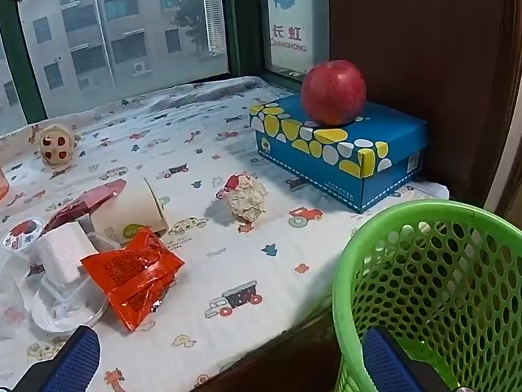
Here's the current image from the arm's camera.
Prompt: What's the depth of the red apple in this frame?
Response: 34.7 centimetres

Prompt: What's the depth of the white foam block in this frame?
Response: 30.6 centimetres

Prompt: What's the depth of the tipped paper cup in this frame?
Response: 36.8 centimetres

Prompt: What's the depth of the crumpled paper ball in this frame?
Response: 38.3 centimetres

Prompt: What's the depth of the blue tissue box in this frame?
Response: 34.8 centimetres

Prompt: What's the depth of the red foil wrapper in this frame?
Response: 30.5 centimetres

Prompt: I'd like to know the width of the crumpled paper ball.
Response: 5.5 centimetres

